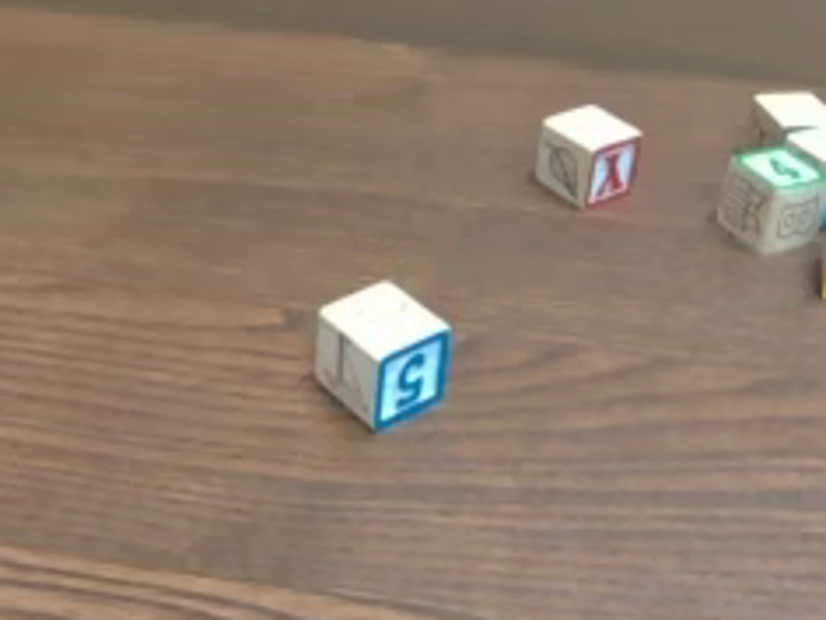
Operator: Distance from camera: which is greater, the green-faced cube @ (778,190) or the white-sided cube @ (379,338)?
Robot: green-faced cube
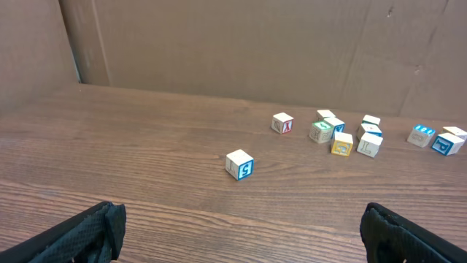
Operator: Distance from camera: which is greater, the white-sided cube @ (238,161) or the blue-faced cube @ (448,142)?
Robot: blue-faced cube
